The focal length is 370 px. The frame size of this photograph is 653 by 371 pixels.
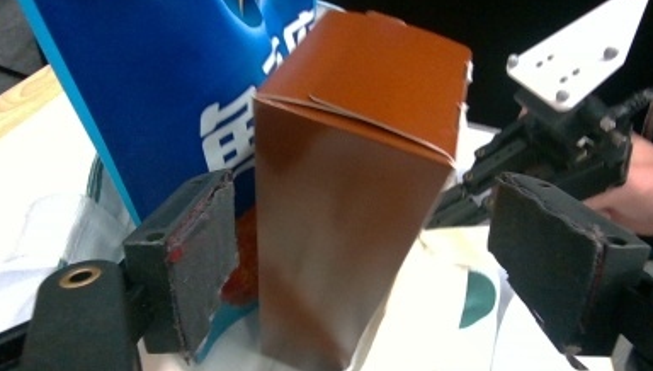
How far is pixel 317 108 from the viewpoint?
0.096 meters

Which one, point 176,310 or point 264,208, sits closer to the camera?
point 176,310

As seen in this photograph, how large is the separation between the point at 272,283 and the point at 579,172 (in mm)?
194

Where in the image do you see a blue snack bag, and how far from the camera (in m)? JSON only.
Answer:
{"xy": [165, 80], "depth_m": 0.103}

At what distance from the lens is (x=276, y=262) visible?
14.6cm

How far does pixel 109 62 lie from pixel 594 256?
0.360 feet

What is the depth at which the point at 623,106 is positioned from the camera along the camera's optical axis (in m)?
0.196

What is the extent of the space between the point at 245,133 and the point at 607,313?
119mm

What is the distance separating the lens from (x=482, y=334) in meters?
0.237

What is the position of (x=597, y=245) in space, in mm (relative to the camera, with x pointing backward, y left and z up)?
(-67, -50, -11)

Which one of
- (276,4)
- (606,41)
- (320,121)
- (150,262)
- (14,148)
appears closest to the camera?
(150,262)

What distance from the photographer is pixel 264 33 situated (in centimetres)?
15.2

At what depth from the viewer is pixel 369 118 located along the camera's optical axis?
94mm

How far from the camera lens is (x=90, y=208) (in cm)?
13.2

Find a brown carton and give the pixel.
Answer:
(342,206)

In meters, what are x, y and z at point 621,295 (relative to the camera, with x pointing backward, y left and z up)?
(-0.069, -0.056, -0.021)

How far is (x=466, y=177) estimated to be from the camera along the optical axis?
10.56 inches

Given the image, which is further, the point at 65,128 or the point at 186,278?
the point at 65,128

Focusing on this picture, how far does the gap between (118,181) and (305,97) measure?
0.185 feet
